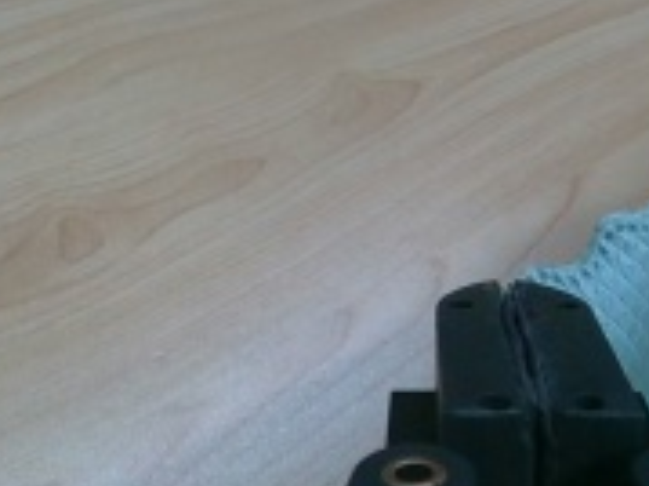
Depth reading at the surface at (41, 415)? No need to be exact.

19 cm.

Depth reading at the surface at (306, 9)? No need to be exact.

29 cm.

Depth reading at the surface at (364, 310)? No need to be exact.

21 cm.

